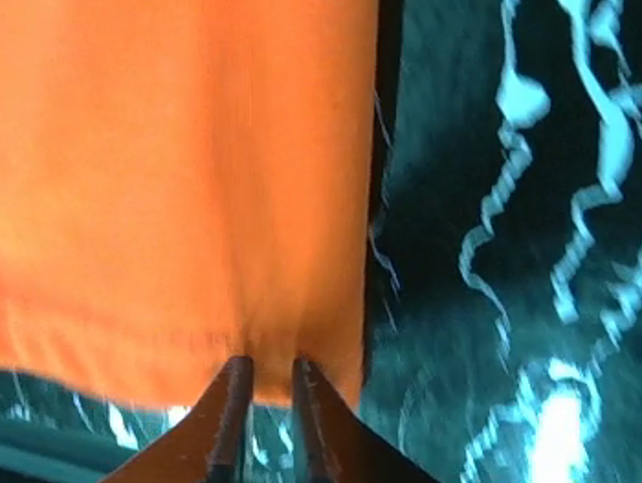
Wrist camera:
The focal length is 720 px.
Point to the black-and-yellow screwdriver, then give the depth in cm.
I can't find the black-and-yellow screwdriver in this picture.
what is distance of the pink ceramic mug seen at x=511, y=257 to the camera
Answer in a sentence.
I don't see a pink ceramic mug.
Need depth of the surface at x=433, y=443 from the camera. Answer in a sentence.
I'd say 15.4 cm.
